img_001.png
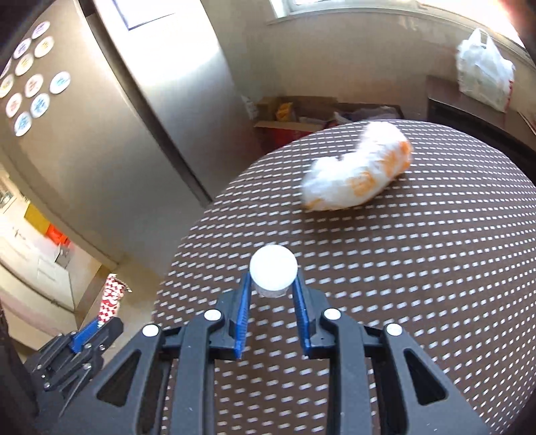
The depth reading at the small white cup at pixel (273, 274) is 0.106 meters.
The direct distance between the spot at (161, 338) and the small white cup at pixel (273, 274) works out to 0.064 meters.
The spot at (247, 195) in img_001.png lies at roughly 0.214 meters from the camera.
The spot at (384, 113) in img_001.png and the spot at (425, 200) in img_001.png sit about 0.771 meters from each other.
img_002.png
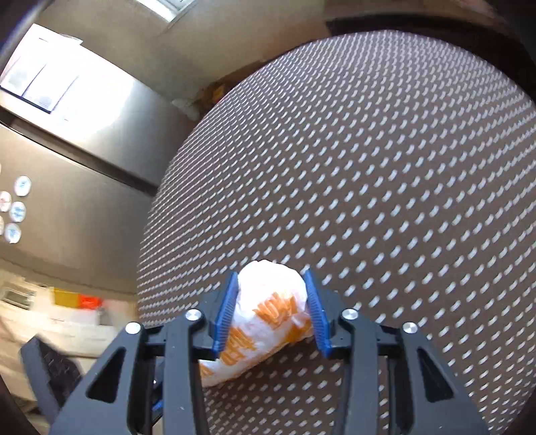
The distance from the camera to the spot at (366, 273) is 0.121 meters.
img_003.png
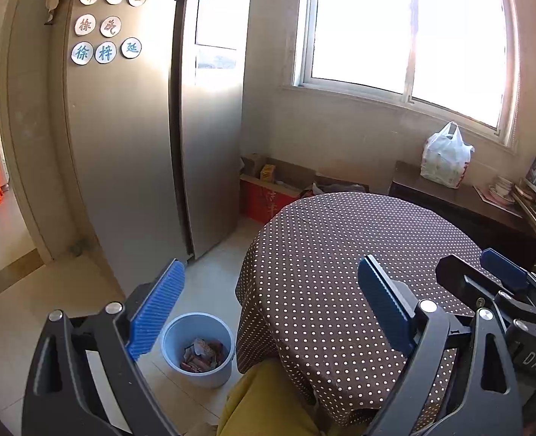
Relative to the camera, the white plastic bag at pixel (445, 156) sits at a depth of 0.866 meters.
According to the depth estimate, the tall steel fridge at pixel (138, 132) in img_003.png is 0.676 meters from the camera.
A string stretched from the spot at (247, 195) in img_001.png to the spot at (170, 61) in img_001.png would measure 0.741 meters.
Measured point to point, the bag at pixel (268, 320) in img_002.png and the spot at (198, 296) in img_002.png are 0.123 meters apart.
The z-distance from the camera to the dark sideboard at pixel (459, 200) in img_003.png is 0.801 meters.
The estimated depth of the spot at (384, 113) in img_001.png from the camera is 0.673 meters.
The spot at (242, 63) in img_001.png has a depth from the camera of 1.019 meters.
